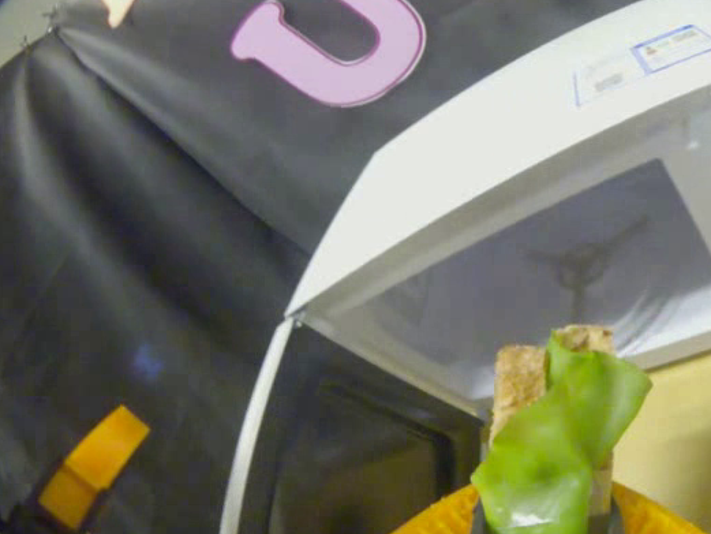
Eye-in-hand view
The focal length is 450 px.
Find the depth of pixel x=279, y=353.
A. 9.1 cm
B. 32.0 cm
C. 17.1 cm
B
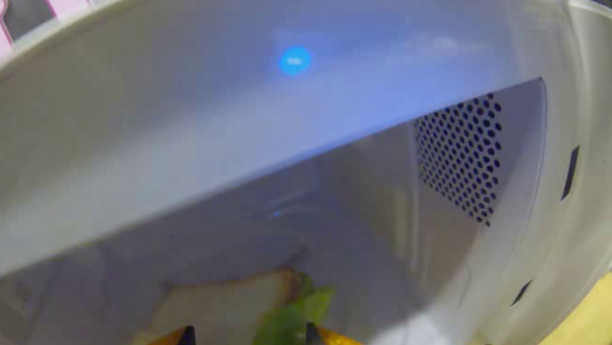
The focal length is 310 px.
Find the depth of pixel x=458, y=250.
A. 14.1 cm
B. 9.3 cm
A
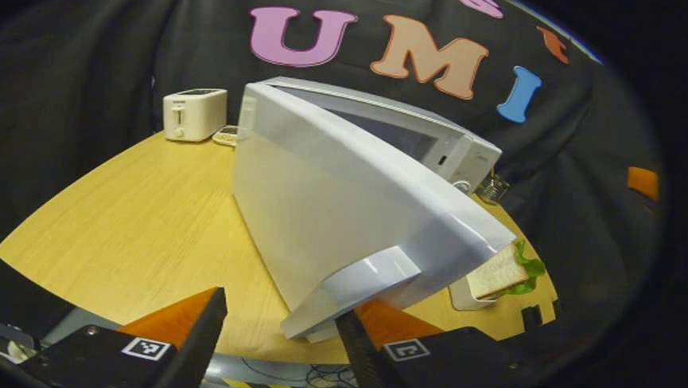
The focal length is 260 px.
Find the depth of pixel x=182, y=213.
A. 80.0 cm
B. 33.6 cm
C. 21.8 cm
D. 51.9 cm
B
